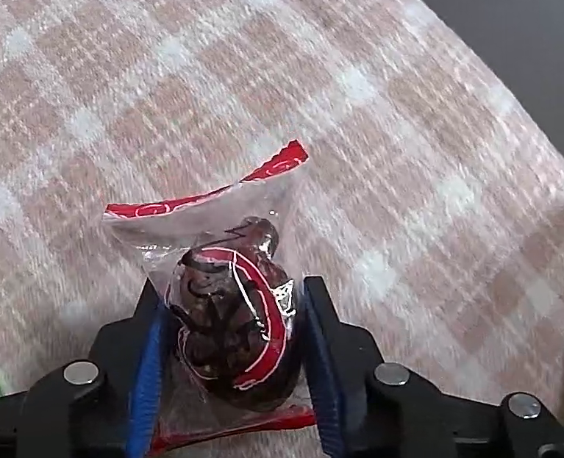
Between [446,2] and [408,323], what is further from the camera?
[446,2]

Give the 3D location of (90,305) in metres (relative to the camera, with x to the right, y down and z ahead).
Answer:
(-0.053, 0.023, 0.119)

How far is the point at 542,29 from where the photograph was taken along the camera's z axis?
1.556 feet

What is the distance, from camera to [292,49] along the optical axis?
138 mm

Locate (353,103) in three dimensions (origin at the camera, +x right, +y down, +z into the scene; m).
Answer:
(0.023, -0.039, 0.137)

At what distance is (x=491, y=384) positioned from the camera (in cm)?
12.4

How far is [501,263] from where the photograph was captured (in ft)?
0.431

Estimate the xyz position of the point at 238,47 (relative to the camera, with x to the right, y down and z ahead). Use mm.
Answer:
(-13, -58, 137)

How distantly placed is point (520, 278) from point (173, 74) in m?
0.129

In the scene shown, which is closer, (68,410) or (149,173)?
(68,410)

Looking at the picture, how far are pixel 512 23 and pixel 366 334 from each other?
58.2 cm

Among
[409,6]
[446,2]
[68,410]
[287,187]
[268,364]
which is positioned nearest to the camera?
[68,410]

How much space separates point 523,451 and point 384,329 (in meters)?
0.064

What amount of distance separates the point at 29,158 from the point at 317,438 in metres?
0.121

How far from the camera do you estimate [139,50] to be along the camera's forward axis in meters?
0.135

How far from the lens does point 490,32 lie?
0.548 m

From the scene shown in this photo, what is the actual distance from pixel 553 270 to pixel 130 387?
0.132 metres

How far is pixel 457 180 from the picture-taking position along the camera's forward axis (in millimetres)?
135

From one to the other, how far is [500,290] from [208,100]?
109mm

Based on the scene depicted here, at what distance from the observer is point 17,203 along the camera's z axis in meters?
0.123

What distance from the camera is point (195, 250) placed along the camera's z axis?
106 mm

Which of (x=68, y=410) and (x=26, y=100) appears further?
(x=26, y=100)

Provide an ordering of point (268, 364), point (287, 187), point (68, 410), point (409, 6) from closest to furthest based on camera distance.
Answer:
point (68, 410), point (268, 364), point (287, 187), point (409, 6)
